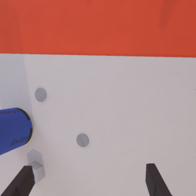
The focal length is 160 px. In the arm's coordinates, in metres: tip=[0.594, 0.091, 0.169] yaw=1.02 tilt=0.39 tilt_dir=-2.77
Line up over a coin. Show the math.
Coin: at (82, 140)
Where the gripper would land: (122, 132)
Gap right in the picture ≈ -0.060 m
Gap up in the picture ≈ -0.015 m
Picture right, in the arm's axes = (cos(yaw), sin(yaw)) = (cos(1.02), sin(1.02)) = (0.523, 0.852)
Picture up, in the arm's axes = (-sin(yaw), cos(yaw)) = (-0.852, 0.523)
Move = gap right × picture right + gap up × picture up = -0.060 × (0.523, 0.852) + (-0.015) × (-0.852, 0.523) = (-0.019, -0.059) m
Goal = tip + move = (0.594, 0.091) + (-0.019, -0.059) = (0.575, 0.032) m
Distance to move = √((-0.019)² + (-0.059)²) = 0.062 m
Lined up before moving (within 0.02 m)? 0.062 ≥ 0.02, so no
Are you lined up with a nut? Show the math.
Nut: at (37, 171)
Where the gripper would land: (122, 132)
Gap right in the picture ≈ -0.135 m
Gap up in the picture ≈ -0.067 m
Picture right, in the arm's axes = (cos(yaw), sin(yaw)) = (cos(1.02), sin(1.02)) = (0.523, 0.852)
Picture up, in the arm's axes = (-sin(yaw), cos(yaw)) = (-0.852, 0.523)
Move = gap right × picture right + gap up × picture up = -0.135 × (0.523, 0.852) + (-0.067) × (-0.852, 0.523) = (-0.014, -0.150) m
Goal = tip + move = (0.594, 0.091) + (-0.014, -0.150) = (0.580, -0.059) m
Distance to move = √((-0.014)² + (-0.150)²) = 0.151 m
Lined up (within 0.02 m)? 0.151 ≥ 0.02, so no
